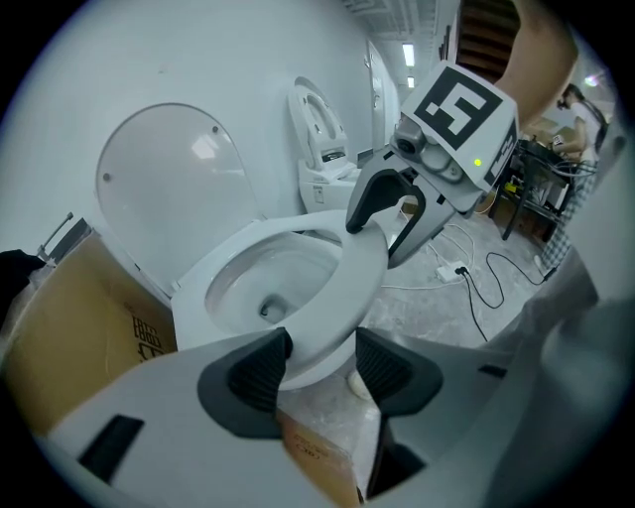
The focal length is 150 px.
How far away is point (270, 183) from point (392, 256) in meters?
0.791

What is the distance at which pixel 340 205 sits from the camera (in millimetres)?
773

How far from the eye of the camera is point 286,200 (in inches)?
34.87

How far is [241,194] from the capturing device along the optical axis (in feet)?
1.290

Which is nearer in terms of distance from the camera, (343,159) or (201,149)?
(201,149)

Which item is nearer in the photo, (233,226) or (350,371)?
(233,226)

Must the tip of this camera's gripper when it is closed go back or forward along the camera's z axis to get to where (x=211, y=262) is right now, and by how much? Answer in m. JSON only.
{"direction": "forward", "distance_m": 0.228}

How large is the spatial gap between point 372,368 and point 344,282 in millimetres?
71

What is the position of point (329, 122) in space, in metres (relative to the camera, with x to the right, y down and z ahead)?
(0.074, -0.807, 0.737)

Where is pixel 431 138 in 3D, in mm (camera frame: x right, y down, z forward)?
(92, -95, 86)

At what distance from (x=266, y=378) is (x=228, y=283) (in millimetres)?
395

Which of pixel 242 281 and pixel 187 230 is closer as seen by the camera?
pixel 187 230

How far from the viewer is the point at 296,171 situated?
876 mm

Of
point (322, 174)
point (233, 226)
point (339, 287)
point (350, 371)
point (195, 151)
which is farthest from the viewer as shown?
point (322, 174)

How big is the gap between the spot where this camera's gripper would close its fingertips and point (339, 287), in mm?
31

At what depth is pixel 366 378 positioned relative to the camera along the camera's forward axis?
73 millimetres

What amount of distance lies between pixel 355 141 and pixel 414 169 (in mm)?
1876

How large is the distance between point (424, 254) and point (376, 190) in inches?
33.82

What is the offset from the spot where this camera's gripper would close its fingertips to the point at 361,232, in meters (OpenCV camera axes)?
(0.051, -0.083, 0.085)

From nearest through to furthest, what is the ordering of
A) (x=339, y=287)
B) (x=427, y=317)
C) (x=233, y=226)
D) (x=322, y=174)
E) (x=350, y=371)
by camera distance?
(x=339, y=287), (x=233, y=226), (x=350, y=371), (x=427, y=317), (x=322, y=174)

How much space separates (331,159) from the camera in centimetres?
76.6

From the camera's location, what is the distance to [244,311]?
1.348 feet

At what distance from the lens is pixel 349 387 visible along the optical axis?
0.423m

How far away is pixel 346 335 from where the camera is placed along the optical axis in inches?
3.87

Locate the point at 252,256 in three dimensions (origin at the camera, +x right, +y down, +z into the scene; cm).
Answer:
(-19.7, 0.6, 43.0)

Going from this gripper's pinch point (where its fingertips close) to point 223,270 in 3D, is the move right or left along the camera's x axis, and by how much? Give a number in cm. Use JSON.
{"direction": "left", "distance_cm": 24.9}

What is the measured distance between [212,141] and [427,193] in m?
0.463
